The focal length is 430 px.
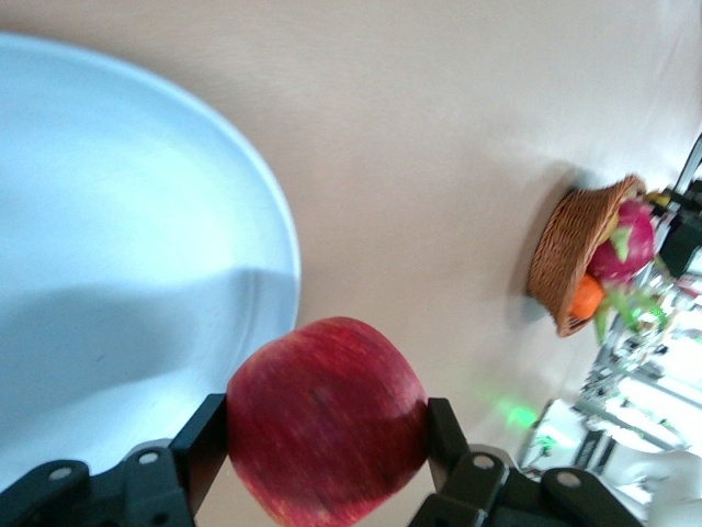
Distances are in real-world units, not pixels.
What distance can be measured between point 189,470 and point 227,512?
0.634 feet

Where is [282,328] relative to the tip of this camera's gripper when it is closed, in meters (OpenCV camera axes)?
(-0.026, -0.032, 0.051)

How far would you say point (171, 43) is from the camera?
6.01 inches

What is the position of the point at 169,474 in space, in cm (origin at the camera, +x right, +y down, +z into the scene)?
(-4.5, 5.1, 10.3)

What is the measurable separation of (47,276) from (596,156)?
27.05 inches

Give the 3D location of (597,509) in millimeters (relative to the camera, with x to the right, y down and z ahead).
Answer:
(53, 53, 92)

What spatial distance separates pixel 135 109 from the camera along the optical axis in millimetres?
138

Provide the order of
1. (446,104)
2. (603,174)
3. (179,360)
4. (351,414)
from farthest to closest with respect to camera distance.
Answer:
1. (603,174)
2. (446,104)
3. (179,360)
4. (351,414)

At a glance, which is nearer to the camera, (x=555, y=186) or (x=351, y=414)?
(x=351, y=414)

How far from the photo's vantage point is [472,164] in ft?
1.152

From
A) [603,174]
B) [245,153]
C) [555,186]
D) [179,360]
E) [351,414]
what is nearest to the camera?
[351,414]

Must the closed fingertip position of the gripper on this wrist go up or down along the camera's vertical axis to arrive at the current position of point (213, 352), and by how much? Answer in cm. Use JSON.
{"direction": "up", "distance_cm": 2.1}

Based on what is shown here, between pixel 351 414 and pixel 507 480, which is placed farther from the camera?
pixel 351 414

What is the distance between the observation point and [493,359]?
607 millimetres

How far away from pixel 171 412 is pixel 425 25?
25.1 cm

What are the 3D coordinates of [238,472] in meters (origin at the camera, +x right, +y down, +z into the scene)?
(-0.037, 0.065, 0.134)

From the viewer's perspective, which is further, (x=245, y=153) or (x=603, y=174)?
(x=603, y=174)

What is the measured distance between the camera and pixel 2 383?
0.489 feet

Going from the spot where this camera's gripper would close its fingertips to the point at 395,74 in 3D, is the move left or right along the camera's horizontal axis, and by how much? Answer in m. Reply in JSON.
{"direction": "right", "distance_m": 0.034}

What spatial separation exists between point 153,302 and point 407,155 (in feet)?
0.594

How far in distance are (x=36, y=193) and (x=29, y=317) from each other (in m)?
0.044

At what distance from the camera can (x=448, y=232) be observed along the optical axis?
36.4 centimetres

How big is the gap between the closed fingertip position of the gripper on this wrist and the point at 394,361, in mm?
43

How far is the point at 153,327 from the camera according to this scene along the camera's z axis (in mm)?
185

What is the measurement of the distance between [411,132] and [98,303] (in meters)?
0.205

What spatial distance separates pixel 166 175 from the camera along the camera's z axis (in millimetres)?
163

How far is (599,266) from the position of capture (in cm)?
57.9
